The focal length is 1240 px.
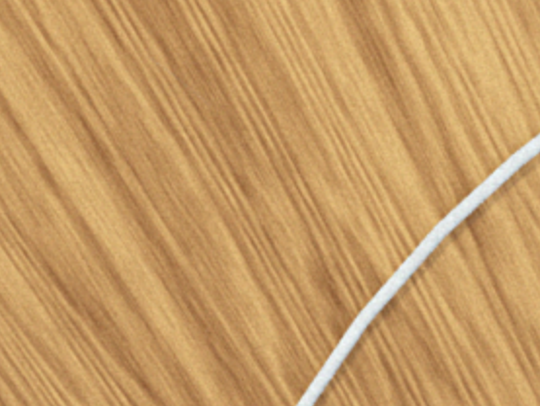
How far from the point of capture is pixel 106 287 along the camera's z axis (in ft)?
1.379

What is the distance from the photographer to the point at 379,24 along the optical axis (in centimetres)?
37.7

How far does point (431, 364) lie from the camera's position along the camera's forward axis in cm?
41.6

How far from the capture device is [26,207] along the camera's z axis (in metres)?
0.413

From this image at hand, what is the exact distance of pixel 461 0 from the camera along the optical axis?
0.371m
